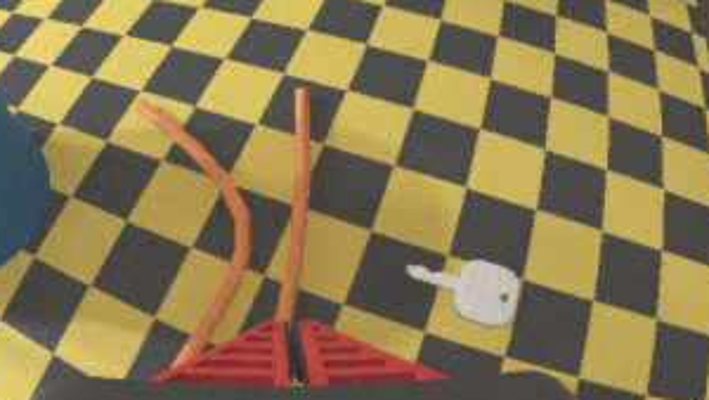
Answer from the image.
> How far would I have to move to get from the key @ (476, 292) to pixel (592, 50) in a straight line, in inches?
6.6 in.
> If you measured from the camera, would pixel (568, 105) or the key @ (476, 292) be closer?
The key @ (476, 292).
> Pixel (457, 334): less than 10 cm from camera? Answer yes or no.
No.
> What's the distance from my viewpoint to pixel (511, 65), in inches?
10.6 in.
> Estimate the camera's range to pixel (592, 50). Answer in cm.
27.8 cm.
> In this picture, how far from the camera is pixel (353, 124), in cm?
24.6 cm.
